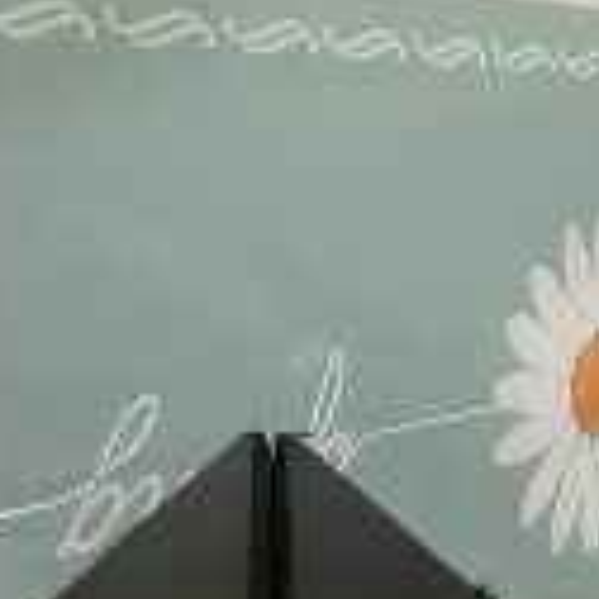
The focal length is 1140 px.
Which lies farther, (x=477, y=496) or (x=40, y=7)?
(x=477, y=496)

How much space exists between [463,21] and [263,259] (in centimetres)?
10.3

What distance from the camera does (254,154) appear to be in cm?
30.3

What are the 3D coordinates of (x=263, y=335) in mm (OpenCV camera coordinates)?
(-10, 10, 310)

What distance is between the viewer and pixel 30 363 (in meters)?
0.267

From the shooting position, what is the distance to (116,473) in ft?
0.932

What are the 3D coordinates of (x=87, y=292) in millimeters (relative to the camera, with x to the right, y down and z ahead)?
(-51, -2, 275)

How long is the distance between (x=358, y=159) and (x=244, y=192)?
42 millimetres

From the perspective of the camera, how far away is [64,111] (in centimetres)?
26.7

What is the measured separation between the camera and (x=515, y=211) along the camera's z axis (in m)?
0.371

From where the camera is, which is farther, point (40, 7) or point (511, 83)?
point (511, 83)

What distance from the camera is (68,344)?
27.3 cm

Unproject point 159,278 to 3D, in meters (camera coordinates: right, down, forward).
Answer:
(-0.035, -0.005, 0.287)

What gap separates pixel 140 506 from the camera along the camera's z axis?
0.950 ft

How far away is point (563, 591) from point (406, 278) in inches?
5.58

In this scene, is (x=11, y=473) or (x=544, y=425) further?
(x=544, y=425)

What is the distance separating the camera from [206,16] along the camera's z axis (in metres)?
0.290

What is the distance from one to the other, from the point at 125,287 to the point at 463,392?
0.426 feet

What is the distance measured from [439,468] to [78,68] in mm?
171

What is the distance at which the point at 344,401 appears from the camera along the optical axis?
331mm

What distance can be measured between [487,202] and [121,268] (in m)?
0.134
